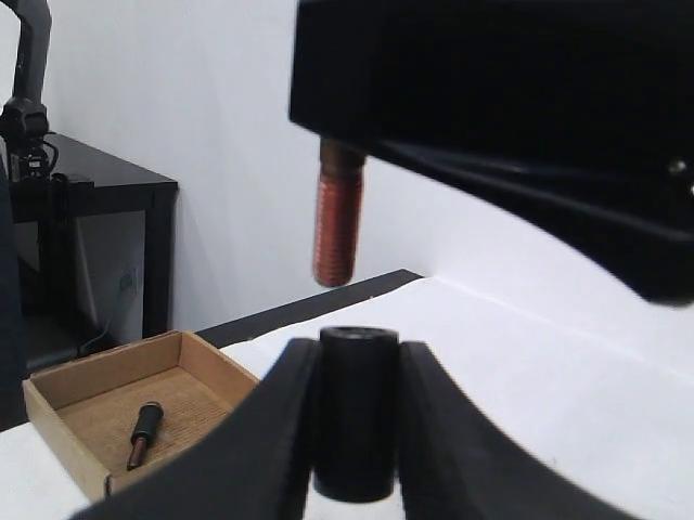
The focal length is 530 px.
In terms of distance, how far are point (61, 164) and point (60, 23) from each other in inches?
23.32

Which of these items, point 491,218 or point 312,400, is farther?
point 491,218

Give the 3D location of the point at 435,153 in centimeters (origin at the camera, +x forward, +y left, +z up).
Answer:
(8.5, -1.4, 1.3)

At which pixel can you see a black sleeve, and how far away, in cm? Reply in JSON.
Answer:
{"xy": [356, 417], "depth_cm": 10.4}

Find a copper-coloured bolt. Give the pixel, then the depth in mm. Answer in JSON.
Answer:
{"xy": [337, 233], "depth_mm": 105}

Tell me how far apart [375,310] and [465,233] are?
8.49 inches

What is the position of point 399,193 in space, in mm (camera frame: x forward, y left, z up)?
(941, -91, 77)

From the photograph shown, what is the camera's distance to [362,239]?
101.8cm

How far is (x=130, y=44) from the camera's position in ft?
4.823

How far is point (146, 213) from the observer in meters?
1.416

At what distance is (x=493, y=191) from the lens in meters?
0.084

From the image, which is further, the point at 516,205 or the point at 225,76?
the point at 225,76

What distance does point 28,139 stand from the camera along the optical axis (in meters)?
1.155

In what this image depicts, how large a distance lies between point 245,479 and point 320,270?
0.051 metres

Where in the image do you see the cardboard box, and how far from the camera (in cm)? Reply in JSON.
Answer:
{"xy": [108, 368], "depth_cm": 51.2}

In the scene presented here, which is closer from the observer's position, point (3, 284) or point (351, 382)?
point (351, 382)

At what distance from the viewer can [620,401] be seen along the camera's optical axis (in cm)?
59.8

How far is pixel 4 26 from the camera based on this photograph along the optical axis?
2098mm

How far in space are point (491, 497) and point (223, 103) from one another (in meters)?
1.252

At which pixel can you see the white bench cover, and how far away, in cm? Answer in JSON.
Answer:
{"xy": [563, 358], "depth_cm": 68.0}

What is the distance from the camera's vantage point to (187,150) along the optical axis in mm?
1371
